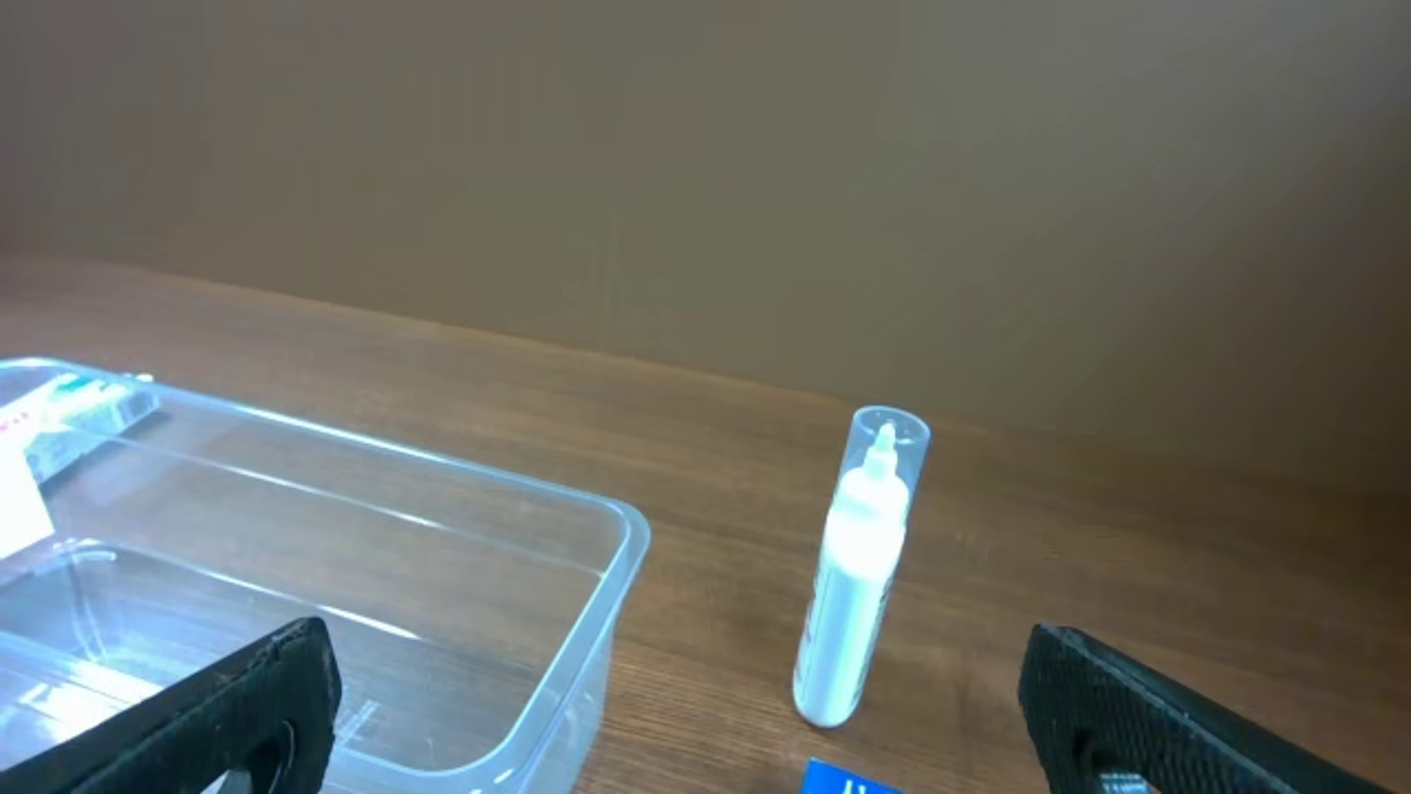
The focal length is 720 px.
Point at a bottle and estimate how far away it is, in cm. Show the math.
Location: (885, 455)
Opposite edges: (821, 558), (891, 576)
Apparent size = sqrt((891 - 821)^2 + (576 - 558)^2) = 72 px
Actual size: about 2.7 cm
Depth = focal length * actual size / apparent size = 720 * 2.7 / 72 = 27.0 cm
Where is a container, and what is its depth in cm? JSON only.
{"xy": [248, 519], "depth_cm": 38.9}
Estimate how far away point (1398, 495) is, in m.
0.545
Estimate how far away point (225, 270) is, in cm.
71.3
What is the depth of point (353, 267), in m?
0.676
